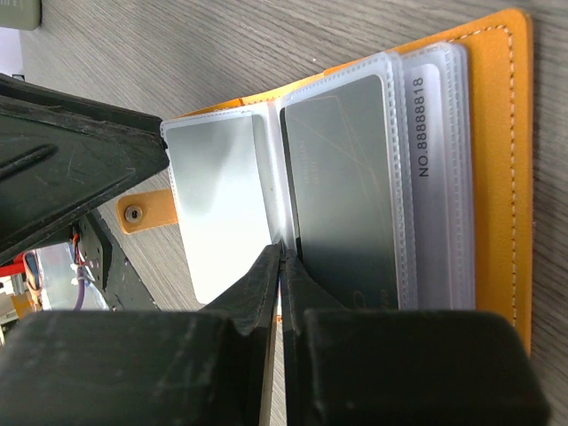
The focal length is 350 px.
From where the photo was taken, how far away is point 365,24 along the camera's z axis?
0.351 feet

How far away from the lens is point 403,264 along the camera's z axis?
0.087 m

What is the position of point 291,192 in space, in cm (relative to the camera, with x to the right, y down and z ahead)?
(0.2, -0.8, 12.9)

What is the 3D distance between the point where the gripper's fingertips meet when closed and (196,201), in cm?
4.6

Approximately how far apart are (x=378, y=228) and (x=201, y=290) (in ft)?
0.370

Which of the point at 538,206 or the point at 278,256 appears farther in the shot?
the point at 278,256

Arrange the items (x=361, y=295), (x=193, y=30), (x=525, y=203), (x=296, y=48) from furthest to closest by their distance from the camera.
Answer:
(x=193, y=30), (x=296, y=48), (x=361, y=295), (x=525, y=203)

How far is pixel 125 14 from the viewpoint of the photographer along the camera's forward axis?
22.3cm

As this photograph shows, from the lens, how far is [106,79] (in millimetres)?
267

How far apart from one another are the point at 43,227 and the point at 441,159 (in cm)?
12.7

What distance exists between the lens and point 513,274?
0.086 meters

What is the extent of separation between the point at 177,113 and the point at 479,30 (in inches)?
6.38

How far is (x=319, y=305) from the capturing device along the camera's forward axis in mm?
85

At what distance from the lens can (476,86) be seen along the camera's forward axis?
82 millimetres

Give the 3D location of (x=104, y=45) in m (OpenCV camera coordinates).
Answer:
(-0.136, -0.125, 0.259)

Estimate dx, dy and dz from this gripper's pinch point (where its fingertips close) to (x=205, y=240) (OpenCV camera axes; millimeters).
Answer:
(-35, -5, 16)

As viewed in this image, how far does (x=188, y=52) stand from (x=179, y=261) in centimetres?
13.2

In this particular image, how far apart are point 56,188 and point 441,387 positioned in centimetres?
12.8

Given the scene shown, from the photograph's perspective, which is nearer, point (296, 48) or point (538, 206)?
point (538, 206)

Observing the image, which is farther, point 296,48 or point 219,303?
point 296,48

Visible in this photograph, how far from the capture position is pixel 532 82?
77 mm

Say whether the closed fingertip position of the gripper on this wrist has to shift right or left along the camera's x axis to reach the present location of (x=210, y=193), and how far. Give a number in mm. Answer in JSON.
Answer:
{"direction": "left", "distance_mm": 31}

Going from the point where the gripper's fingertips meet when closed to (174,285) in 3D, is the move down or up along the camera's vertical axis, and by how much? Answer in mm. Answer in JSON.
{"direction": "down", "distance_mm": 35}

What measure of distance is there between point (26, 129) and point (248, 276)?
85mm

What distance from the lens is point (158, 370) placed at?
1.22 inches

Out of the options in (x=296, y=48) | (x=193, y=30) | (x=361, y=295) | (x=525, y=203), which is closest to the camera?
(x=525, y=203)

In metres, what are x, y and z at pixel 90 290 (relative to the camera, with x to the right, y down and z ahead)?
(-0.241, 0.097, 0.428)
